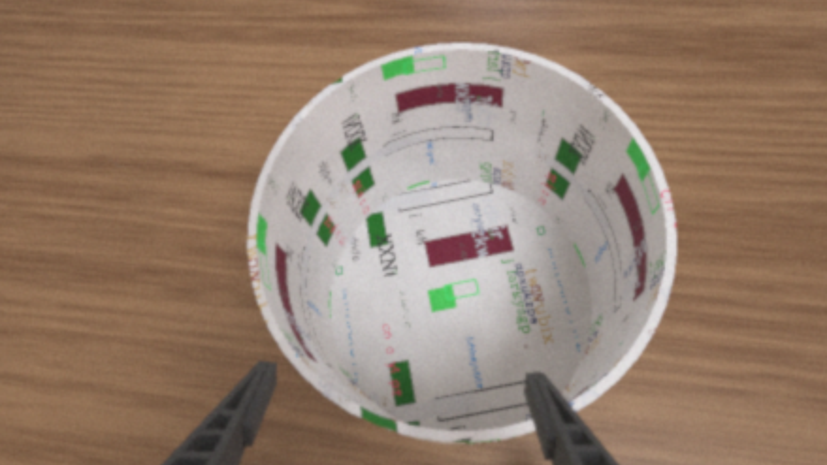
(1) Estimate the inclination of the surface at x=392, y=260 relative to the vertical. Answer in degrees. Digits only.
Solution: 90
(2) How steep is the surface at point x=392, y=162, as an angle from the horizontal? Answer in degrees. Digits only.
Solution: 88
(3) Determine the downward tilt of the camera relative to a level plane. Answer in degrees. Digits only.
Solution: 69
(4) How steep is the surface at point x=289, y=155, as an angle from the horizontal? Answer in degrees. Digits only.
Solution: 89
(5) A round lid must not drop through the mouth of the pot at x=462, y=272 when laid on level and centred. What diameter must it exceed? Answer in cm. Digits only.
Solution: 13.8
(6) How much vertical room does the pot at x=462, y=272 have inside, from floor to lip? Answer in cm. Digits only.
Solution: 11.2
